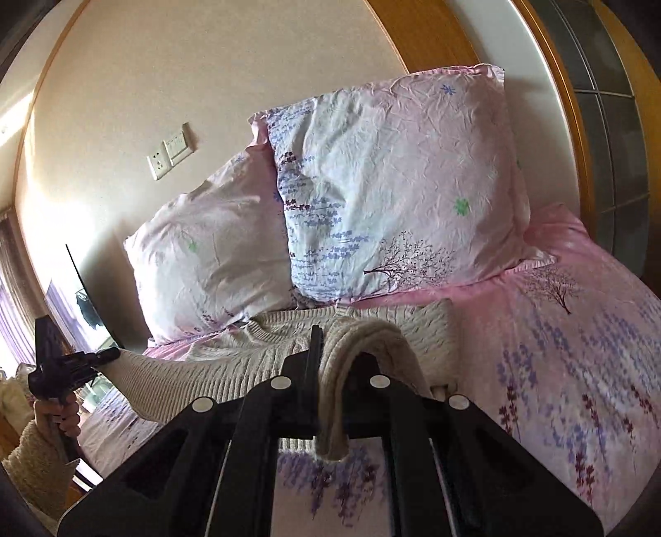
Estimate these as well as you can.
[request] Which object lies further away from the lens, the point at 376,160 or the point at 226,105?
[reply] point at 226,105
[request] Is the gap between the camera and the pillows seen at 393,186 smaller than 0.8 meters? (Y/N)
[reply] Y
[request] Which is farther away in this picture, the point at 254,233 or the point at 440,273?
[reply] point at 254,233
[request] Given the point at 425,362 and the point at 408,408, return the one closer to the camera.
[reply] point at 408,408
[request] Give me the range from the camera to the point at 142,296. In meters, please. Number only.
[reply] 0.572
[request] Length of the straight line joining the pillows seen at 393,186 and the point at 440,273? In meters, please. Number only.
[reply] 0.145
